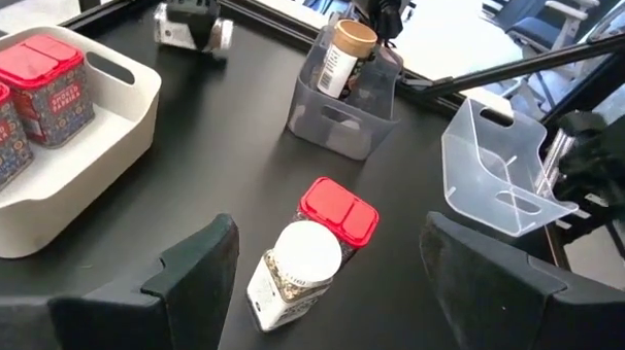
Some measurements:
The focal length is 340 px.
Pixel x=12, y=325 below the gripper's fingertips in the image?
Yes.
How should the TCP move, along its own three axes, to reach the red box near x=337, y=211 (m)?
The TCP reaches the red box near x=337, y=211 after a tool-frame translation of 0.022 m to the right, 0.068 m down and 0.151 m forward.
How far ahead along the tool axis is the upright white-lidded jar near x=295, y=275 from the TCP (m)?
0.078 m ahead.
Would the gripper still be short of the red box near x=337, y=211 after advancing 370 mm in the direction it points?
No
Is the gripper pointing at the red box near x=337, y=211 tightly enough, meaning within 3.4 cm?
No
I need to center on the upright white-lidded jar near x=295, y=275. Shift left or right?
It's left for the upright white-lidded jar near x=295, y=275.
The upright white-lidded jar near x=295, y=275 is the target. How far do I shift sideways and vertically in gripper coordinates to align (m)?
Shift 0.012 m to the left and 0.077 m down.
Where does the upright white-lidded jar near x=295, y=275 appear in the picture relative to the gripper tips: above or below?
The upright white-lidded jar near x=295, y=275 appears below the gripper tips in the picture.
